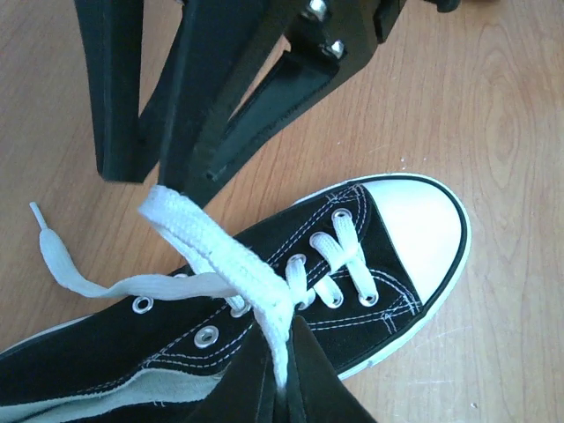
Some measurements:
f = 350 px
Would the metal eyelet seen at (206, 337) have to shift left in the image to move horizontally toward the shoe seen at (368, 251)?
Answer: no
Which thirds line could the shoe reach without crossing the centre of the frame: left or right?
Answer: right
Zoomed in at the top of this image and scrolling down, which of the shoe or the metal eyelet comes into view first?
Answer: the shoe
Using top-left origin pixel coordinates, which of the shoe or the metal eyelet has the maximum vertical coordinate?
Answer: the metal eyelet
